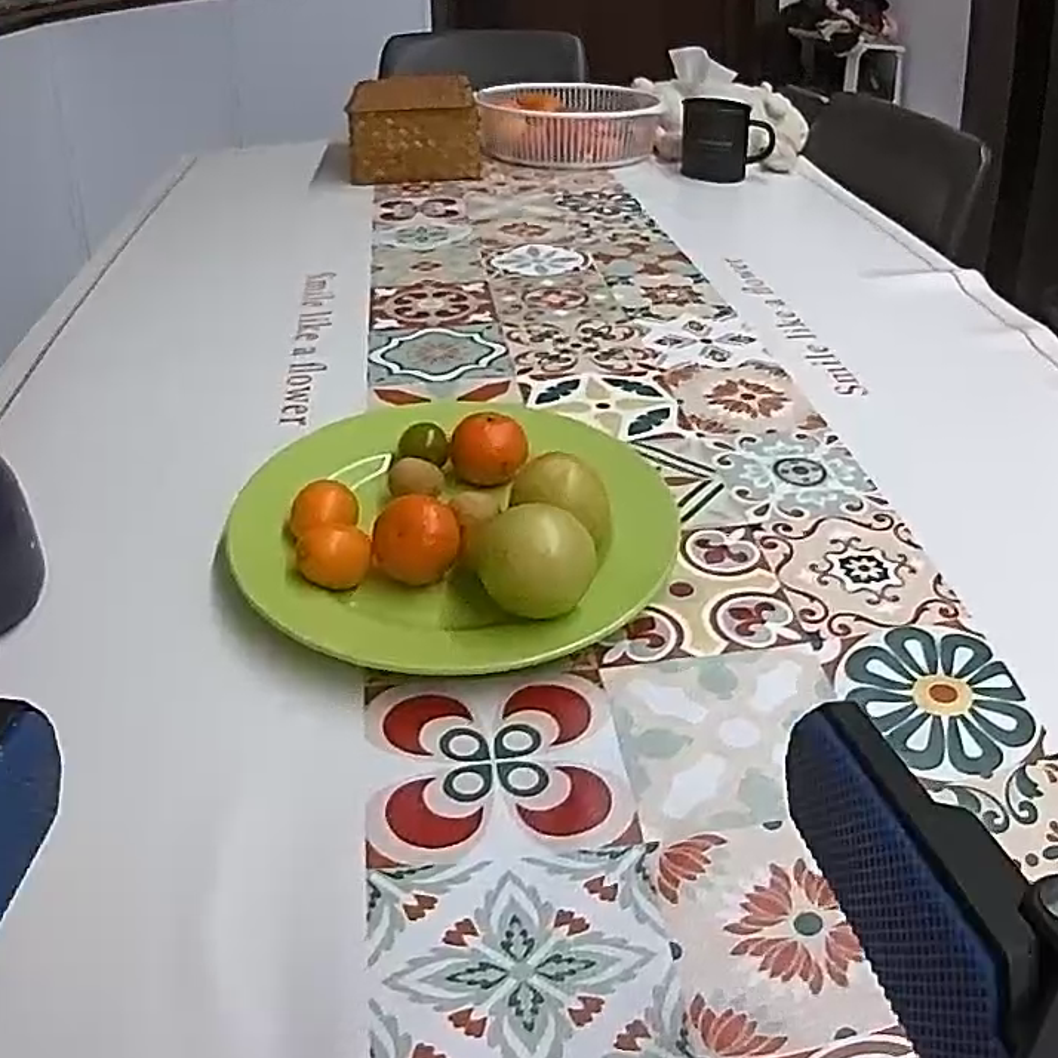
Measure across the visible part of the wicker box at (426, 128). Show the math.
Real size ≈ 15.2 cm
Opposite edges: (348, 131), (477, 127)
Apparent size = √((477 − 348)² + (131 − 127)²) = 129 px
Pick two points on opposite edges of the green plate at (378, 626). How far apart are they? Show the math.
Real size ≈ 21.5 cm
Opposite edges: (224, 538), (677, 538)
Apparent size = 677 − 224 = 453 px
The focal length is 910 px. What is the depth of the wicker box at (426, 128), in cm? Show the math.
Depth = focal length × real size ÷ apparent size = 910 × 15.2 ÷ 129 = 107.2 cm
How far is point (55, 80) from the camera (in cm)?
185.7
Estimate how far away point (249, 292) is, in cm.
77.0
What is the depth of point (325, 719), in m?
0.356
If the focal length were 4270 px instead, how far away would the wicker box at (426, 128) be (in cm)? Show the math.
Depth = focal length × real size ÷ apparent size = 4270 × 15.2 ÷ 129 = 503.1 cm
